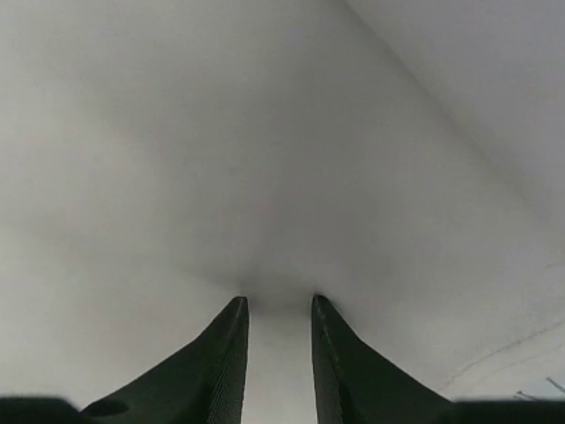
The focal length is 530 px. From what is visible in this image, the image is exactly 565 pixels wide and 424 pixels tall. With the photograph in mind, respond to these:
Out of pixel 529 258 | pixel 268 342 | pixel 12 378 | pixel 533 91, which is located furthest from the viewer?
pixel 12 378

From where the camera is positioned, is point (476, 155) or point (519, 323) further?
point (519, 323)

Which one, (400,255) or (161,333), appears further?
(161,333)

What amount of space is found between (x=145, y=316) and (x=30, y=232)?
0.04 metres

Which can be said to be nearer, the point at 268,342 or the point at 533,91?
the point at 533,91

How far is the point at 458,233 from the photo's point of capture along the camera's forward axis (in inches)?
5.11

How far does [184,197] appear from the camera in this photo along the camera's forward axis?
0.14 m

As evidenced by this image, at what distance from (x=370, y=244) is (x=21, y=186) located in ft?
0.30

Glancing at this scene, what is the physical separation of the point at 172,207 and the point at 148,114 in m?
0.03

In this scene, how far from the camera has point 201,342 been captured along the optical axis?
107 mm

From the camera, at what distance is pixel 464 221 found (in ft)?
0.42

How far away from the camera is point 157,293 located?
15.4 cm

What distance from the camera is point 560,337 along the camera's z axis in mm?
144

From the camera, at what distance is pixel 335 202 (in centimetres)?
13.0

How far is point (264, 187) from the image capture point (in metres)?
0.13

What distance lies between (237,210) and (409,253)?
0.148 feet

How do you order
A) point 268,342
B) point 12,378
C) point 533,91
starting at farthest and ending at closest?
point 12,378, point 268,342, point 533,91

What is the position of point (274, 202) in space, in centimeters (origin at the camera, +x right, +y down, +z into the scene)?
(-0.2, -0.2, 13.2)

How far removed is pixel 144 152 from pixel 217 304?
5.0 cm

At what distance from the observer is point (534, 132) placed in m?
0.11

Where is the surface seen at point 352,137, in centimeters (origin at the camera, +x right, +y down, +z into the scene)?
(1.6, -1.6, 12.0)

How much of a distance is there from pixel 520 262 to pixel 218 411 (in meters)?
0.09

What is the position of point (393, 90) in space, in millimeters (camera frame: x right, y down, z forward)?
(23, -25, 112)
